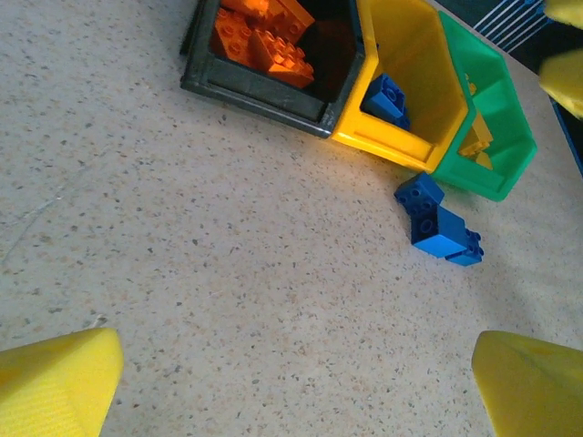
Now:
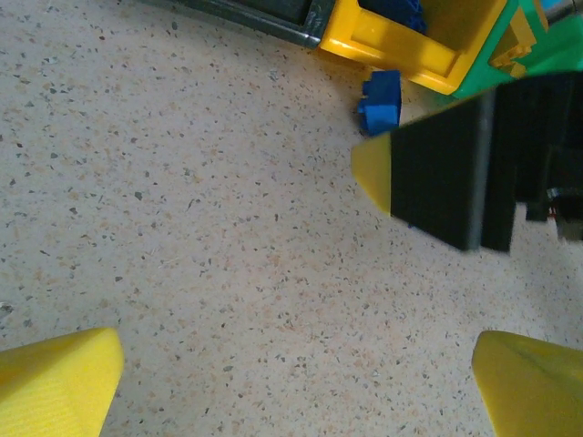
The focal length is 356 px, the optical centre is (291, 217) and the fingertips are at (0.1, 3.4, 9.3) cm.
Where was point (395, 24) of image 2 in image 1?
[387, 123]
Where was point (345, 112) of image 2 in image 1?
[347, 185]
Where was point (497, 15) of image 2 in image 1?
[462, 119]
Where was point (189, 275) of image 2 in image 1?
[229, 305]
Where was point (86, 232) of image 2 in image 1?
[158, 267]
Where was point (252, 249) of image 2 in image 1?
[276, 289]
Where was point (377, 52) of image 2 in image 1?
[372, 142]
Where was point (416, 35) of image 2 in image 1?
[402, 132]
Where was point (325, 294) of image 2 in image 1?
[330, 328]
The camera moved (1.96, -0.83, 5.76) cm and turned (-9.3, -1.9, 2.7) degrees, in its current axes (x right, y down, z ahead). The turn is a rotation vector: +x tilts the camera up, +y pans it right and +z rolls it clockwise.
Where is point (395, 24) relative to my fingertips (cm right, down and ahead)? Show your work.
In image 1: (387, 123)
Lens distortion: small, but the parallax is too slight for a reliable depth
Estimated depth: about 22.4 cm
Right of the camera: about 6.6 cm
Down from the camera: about -12.4 cm
From the fingertips = (right, down, depth) - fingertips = (6.6, -12.4, 22.4) - (0.1, 3.4, 9.3) = (6.5, -15.8, 13.1) cm
If I closed now, would that point be between the fingertips? no
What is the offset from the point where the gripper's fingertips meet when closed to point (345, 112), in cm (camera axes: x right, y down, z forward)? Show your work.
In image 1: (347, 185)
Lens distortion: small
Without the rotation = (347, 185) rotated by (9.3, 1.9, -2.7) degrees = (358, 122)
Shift in x = 358 - 345 = 13 px
Pixels from centre = 358 - 291 = 67 px
Depth = (focal length * move right - pixels from centre * move ahead) / shift = (356 * 1.96 - 67 * 5.76) / 13 = (697.76 - 385.92) / 13 = 311.84 / 13 = 24.0 cm
Right of the camera = (x - centre x) * depth / focal length = (345 - 291) * 24.0 / 356 = 3.6 cm
Down from the camera = (y - centre y) * depth / focal length = (112 - 217) * 24.0 / 356 = -7.1 cm
From the fingertips = (right, down, depth) - fingertips = (3.6, -7.1, 24.0) - (0.1, 3.4, 9.3) = (3.5, -10.5, 14.7) cm
If I closed now, would that point be between the fingertips? no
